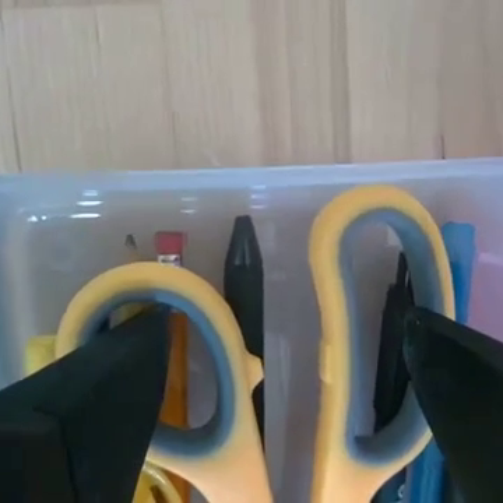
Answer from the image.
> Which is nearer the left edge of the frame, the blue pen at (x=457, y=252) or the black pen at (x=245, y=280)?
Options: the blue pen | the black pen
the black pen
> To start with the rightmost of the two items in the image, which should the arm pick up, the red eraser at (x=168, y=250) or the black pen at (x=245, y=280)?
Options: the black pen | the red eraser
the black pen
